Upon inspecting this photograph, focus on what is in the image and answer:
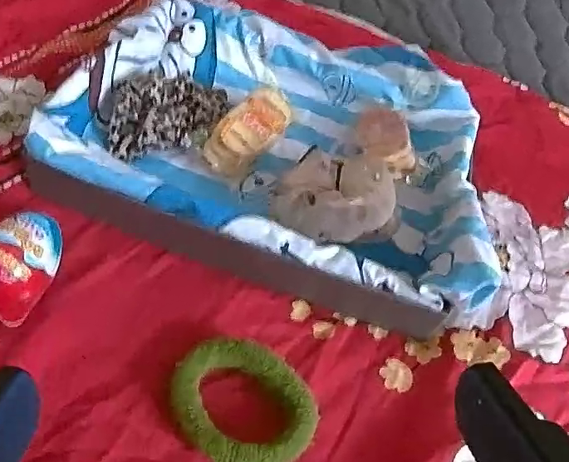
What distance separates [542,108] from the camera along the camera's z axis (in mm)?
521

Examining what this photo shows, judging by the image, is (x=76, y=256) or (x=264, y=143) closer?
(x=76, y=256)

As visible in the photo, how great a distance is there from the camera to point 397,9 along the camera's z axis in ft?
1.988

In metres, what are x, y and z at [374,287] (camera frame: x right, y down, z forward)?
(0.053, 0.033, 0.297)

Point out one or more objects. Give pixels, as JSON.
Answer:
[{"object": "green fuzzy ring", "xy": [243, 418]}]

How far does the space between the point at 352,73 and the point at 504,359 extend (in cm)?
26.4

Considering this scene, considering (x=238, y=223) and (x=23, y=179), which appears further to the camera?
(x=23, y=179)

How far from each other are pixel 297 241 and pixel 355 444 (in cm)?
12.3

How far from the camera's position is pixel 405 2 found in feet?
1.957

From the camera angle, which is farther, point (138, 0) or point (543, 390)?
point (138, 0)

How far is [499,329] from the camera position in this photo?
322mm

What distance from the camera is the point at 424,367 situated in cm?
30.2

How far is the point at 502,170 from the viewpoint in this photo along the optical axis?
0.438 meters

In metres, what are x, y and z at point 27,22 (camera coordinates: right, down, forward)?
(-0.248, -0.205, 0.424)

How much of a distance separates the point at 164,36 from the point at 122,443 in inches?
13.06

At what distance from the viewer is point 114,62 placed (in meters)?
0.366

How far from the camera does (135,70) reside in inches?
15.15

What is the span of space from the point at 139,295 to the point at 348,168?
0.505 feet
